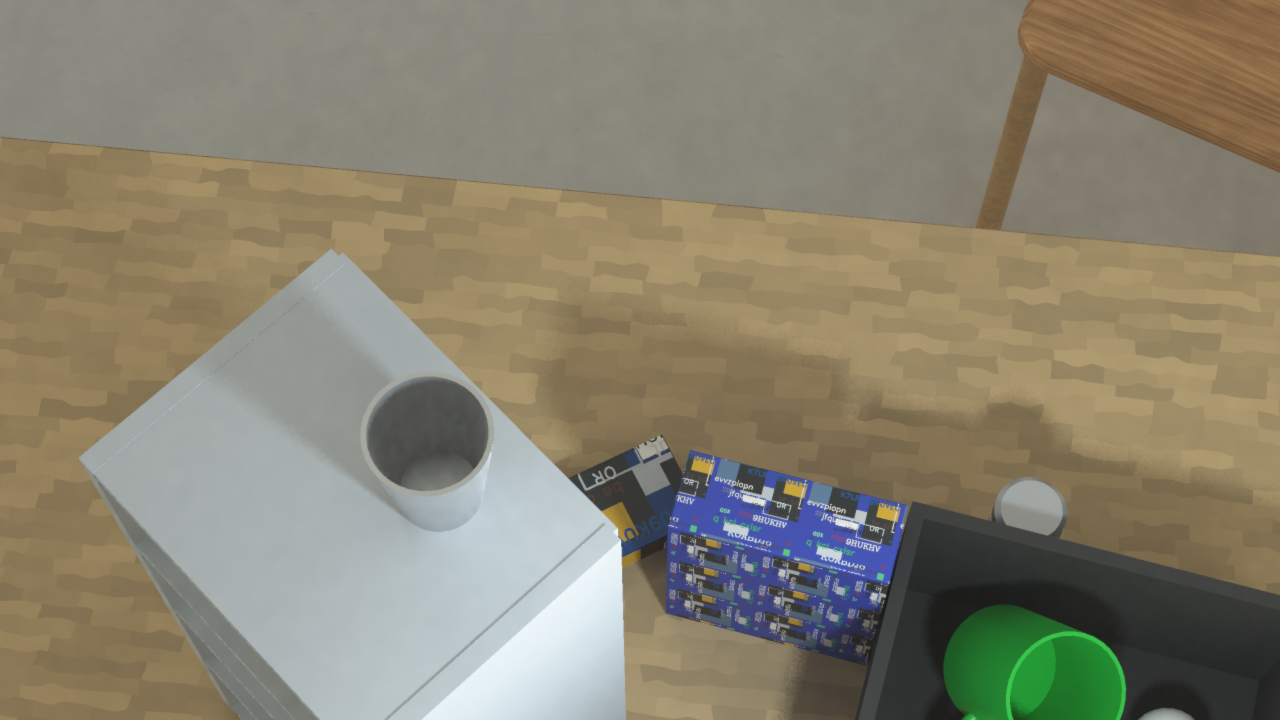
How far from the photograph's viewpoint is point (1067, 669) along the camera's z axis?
1.850m

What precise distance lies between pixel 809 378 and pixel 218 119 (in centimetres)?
115.1

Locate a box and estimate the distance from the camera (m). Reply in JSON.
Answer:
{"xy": [780, 556], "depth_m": 1.759}

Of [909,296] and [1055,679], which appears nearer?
[1055,679]

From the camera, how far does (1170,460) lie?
79.01 inches

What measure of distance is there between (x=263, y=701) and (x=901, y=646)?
0.532 metres

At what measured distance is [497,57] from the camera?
2986 millimetres

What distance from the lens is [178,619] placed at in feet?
5.603

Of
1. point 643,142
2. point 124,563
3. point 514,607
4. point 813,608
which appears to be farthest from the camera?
point 643,142

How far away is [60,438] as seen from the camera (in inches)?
79.35

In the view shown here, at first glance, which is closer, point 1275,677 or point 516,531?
point 516,531

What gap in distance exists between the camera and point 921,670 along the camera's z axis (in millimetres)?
1940

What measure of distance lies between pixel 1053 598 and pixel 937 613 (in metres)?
0.104

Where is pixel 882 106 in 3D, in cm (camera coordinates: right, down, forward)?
(28.2, -29.5, 296.1)

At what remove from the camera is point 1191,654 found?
6.309ft

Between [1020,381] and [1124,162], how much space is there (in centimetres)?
96.7

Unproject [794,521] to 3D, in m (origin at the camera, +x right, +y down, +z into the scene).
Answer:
(0.107, 0.112, 1.766)

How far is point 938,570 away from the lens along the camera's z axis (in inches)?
74.96
